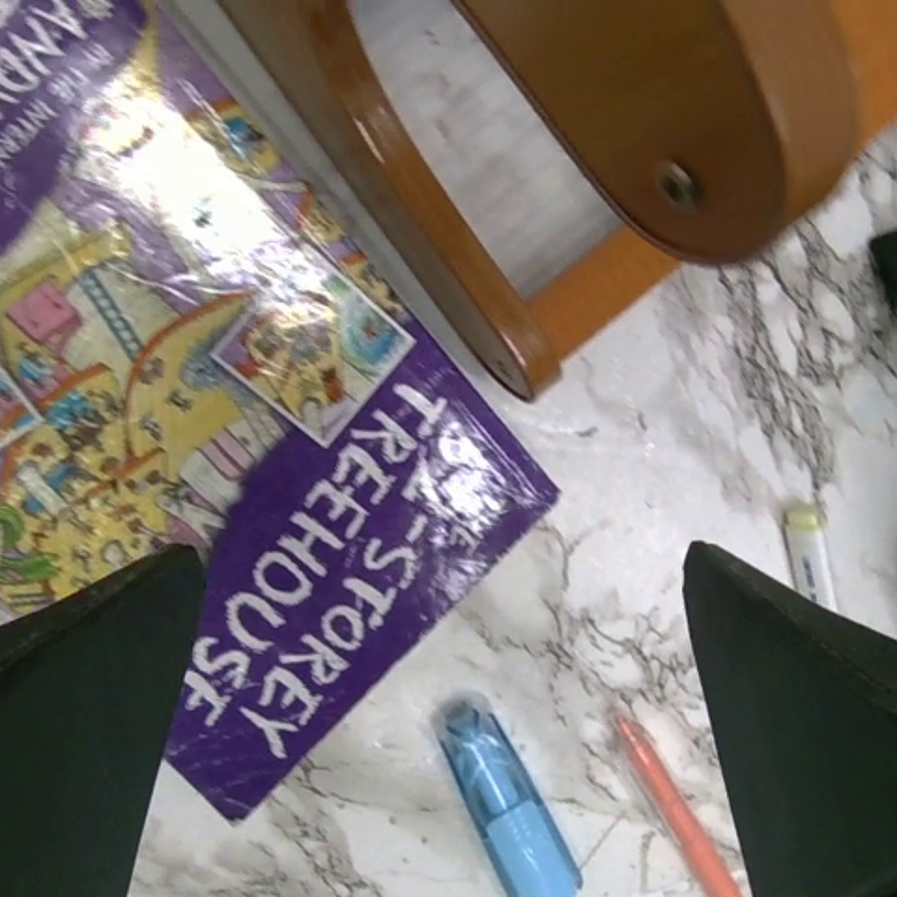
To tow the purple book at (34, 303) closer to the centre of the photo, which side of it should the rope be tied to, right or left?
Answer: right
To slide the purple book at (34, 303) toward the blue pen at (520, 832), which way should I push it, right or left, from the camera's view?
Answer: right
